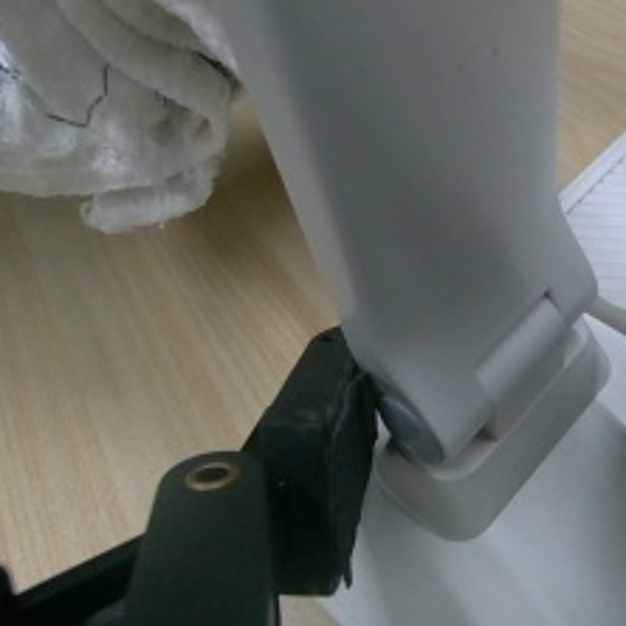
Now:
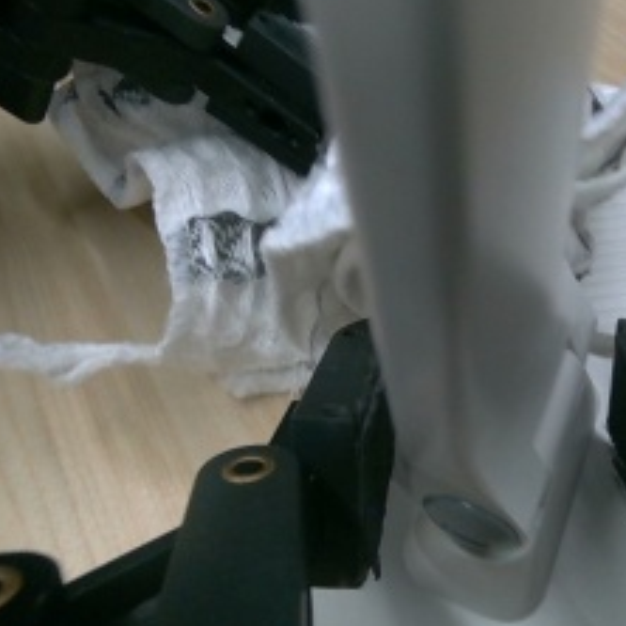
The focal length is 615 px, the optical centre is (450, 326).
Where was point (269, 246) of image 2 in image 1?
moved
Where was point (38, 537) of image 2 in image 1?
out of view
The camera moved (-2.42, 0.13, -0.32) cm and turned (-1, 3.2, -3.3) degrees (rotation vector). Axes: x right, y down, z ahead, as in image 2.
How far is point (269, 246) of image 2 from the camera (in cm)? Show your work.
Match in image 1: it moved, so can't triangulate
Estimated depth ≈ 11.1 cm
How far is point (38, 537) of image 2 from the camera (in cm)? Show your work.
Match in image 1: out of view, so can't triangulate
Estimated depth ≈ 11.9 cm
